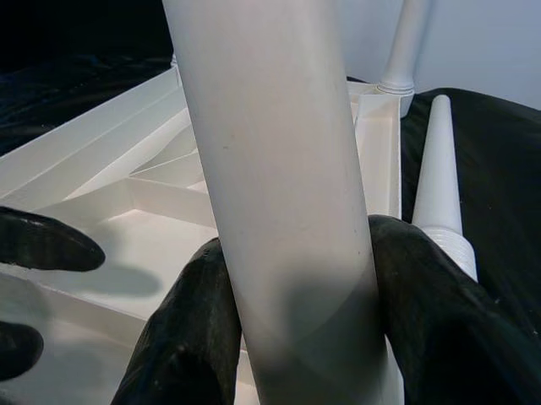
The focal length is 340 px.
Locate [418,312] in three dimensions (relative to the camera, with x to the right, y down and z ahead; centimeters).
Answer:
(2.6, 2.0, 6.0)

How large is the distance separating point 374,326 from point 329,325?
11 millimetres

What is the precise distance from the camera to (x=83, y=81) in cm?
53.1

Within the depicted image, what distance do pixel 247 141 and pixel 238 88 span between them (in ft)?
0.033

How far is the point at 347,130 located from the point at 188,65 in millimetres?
35

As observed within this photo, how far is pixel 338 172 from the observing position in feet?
0.226

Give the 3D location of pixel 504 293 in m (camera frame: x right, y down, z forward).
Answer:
(0.182, 0.074, 0.266)

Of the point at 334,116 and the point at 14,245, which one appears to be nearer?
the point at 334,116

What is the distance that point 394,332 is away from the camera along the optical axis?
0.069 meters

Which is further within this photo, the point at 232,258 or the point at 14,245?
the point at 14,245

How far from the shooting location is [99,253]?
0.516 ft

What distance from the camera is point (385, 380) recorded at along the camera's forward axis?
0.077m

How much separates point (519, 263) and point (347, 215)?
12.02 inches

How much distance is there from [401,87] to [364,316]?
1.499 ft

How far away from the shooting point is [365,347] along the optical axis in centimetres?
7.3

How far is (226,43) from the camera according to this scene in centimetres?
6.3

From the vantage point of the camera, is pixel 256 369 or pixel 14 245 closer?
pixel 256 369

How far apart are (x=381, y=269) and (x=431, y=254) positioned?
11 mm

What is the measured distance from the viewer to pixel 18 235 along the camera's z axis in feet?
0.488

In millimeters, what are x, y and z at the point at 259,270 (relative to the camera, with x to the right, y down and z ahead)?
(-2, 15, 70)

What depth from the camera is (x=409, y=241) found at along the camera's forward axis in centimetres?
7.1
